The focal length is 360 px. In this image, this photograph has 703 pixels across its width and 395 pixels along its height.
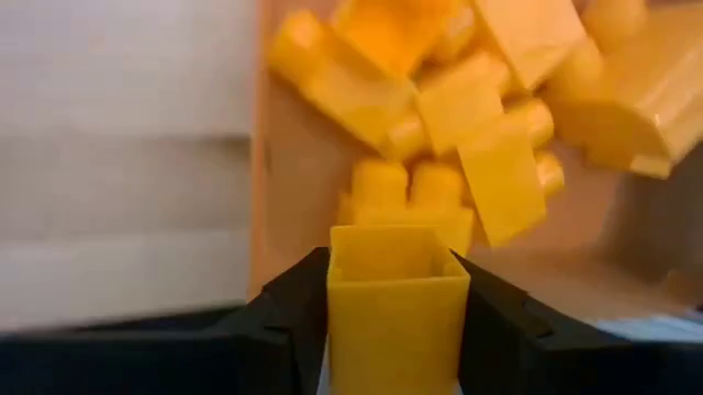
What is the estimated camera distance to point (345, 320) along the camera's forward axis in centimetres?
7.5

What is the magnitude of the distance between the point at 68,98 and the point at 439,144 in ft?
0.549

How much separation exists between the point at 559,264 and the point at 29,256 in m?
0.309

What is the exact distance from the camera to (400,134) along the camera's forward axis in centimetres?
16.7

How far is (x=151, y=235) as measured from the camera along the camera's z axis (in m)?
0.180

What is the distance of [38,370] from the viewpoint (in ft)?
0.115

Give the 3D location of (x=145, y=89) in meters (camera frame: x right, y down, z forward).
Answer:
(-0.094, -0.050, 0.159)

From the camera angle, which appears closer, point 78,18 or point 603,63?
point 78,18

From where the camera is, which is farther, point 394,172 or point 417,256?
point 394,172

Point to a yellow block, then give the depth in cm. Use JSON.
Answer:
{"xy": [398, 296], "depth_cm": 7.4}

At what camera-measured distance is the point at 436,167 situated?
17.9cm

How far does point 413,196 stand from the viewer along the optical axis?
0.179 metres

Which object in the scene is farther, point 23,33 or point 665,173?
point 665,173

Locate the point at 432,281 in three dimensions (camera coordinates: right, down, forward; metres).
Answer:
(0.017, 0.017, 0.075)

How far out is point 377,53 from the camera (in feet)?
0.513

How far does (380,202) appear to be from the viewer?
0.562 ft

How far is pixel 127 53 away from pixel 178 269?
0.108m

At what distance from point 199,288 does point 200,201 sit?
0.051 meters
